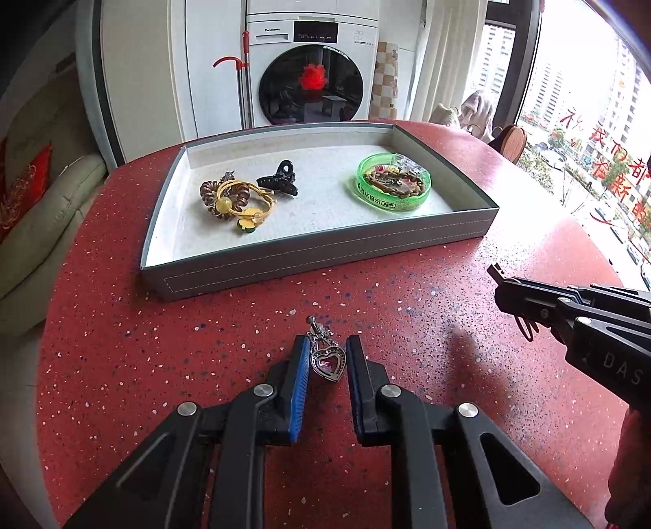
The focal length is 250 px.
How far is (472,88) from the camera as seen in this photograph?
28.84 inches

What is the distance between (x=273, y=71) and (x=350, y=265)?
1109mm

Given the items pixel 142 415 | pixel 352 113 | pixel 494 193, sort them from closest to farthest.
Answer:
1. pixel 142 415
2. pixel 494 193
3. pixel 352 113

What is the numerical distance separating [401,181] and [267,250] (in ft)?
0.52

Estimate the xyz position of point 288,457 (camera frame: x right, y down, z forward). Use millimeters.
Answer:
(-20, 90, 101)

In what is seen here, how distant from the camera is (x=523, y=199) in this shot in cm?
28.5

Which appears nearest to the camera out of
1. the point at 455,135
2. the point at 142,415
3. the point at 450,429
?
the point at 450,429

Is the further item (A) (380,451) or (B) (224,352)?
(B) (224,352)

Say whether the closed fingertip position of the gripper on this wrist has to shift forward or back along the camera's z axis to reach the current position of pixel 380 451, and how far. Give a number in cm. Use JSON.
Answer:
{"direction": "back", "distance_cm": 2.5}

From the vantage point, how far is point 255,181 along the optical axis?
24.2 centimetres

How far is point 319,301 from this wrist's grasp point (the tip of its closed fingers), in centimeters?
3.6

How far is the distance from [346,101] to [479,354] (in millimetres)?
1262

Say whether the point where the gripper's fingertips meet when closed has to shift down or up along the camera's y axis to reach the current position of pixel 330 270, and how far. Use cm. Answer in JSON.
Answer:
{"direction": "up", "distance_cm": 4.0}

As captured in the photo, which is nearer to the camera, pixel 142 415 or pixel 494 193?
pixel 142 415

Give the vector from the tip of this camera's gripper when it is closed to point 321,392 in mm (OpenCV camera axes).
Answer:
(-3, 26, -6)

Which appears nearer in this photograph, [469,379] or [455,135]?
[469,379]

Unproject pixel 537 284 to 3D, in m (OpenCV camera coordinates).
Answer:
(0.123, 0.003, 0.110)

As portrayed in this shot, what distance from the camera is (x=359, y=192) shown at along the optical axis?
0.23 m

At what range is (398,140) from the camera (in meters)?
0.31

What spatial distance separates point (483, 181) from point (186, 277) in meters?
0.38

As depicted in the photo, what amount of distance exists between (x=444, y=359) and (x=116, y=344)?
22.2 centimetres

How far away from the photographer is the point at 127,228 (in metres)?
0.20

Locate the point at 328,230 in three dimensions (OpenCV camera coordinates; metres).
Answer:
(0.000, -0.028, 0.147)

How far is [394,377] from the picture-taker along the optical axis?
0.431 feet

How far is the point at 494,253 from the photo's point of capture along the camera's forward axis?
20.2 cm

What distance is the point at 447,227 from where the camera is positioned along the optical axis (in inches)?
7.17

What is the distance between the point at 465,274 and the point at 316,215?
13.3cm
